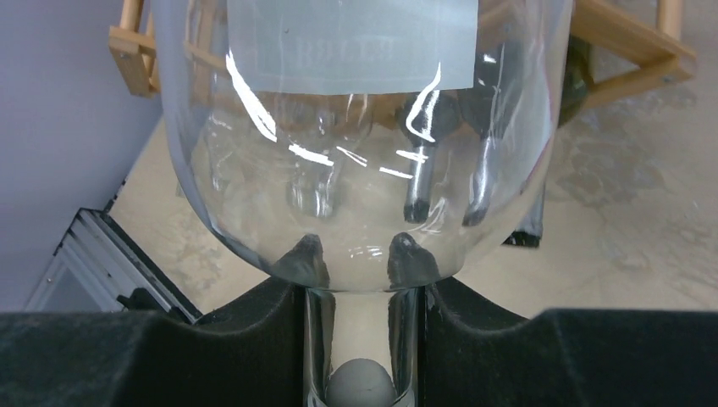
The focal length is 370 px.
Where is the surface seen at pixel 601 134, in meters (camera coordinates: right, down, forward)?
(0.238, -0.076, 0.368)

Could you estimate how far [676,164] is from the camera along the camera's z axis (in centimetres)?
34.3

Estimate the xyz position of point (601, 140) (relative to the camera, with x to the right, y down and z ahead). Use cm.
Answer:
(23.7, -7.0, 36.7)

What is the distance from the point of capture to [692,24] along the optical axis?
13.88 inches

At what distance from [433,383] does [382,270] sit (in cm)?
2.7

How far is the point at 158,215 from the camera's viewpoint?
22.23 inches

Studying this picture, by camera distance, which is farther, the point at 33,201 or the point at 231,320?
the point at 33,201

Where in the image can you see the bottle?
(356, 127)

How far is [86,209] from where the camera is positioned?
0.63m

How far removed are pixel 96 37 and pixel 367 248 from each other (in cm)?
61.1

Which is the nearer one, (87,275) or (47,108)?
(47,108)

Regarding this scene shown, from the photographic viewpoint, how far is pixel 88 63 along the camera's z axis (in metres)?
0.51

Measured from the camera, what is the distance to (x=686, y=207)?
336 mm

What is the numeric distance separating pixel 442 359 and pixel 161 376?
0.164ft

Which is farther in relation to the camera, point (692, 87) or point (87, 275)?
point (87, 275)

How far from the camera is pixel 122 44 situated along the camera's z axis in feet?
0.91

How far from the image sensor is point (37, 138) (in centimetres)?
51.1

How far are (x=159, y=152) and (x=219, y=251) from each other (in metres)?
0.20
